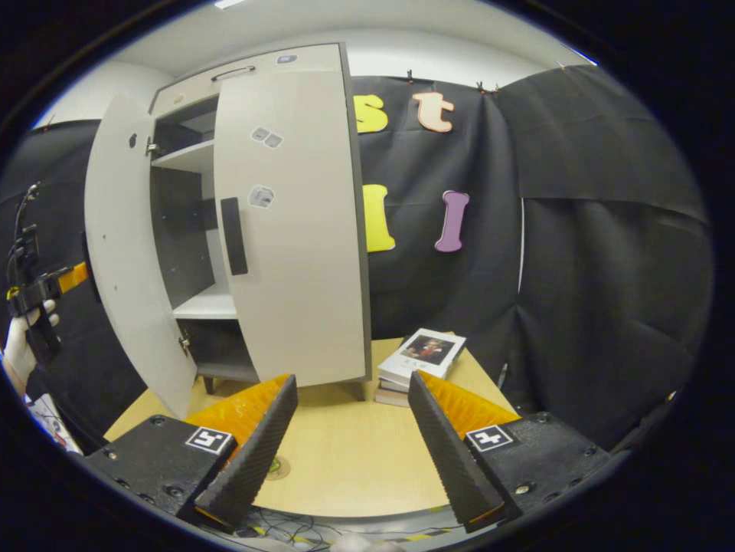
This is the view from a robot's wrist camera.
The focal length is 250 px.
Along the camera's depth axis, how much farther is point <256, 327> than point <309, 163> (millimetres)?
The gap is 80 mm.
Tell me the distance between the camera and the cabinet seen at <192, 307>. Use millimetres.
The cabinet seen at <192, 307> sits about 508 mm away.
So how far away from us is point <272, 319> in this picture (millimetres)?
Close to 471 mm.
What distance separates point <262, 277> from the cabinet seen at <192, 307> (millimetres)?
Approximately 267 mm.
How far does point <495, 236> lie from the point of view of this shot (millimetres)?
About 990 mm from the camera.
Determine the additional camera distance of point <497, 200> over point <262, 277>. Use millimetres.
Approximately 494 mm.
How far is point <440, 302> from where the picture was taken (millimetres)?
Around 1095 mm.
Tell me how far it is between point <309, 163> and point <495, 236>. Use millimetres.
Around 909 mm, point to point.
